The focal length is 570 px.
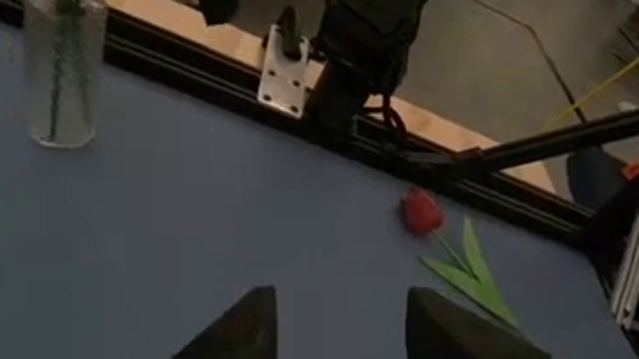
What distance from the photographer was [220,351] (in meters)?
0.076

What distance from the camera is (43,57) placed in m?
0.416

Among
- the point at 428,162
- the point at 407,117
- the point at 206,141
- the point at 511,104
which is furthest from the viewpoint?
the point at 511,104

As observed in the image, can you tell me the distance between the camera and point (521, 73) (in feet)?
13.130

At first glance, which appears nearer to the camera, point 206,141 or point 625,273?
point 206,141

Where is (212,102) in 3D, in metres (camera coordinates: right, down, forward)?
(-0.113, -0.079, 0.598)

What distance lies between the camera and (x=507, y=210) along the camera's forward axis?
684 mm

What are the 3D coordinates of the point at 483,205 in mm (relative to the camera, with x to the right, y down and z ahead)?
(192, 31, 676)

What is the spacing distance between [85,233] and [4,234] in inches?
2.10

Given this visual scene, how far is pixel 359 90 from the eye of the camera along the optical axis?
0.593 meters

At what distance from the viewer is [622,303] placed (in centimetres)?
64.6

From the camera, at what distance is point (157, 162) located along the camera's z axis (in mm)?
495

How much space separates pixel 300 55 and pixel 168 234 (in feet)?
1.113

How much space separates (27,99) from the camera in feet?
1.450

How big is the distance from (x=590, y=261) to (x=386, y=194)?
0.949 ft

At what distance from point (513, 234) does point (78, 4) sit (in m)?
0.515

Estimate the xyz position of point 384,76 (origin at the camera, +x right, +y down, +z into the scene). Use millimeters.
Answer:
(64, -102, 580)

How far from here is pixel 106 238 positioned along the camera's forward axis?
0.411 meters

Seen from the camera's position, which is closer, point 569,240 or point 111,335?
point 111,335

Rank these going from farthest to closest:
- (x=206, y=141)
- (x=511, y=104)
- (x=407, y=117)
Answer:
1. (x=511, y=104)
2. (x=407, y=117)
3. (x=206, y=141)

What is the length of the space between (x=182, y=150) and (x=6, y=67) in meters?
0.170

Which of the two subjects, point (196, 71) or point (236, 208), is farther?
point (196, 71)

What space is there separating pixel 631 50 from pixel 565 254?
539.1 centimetres
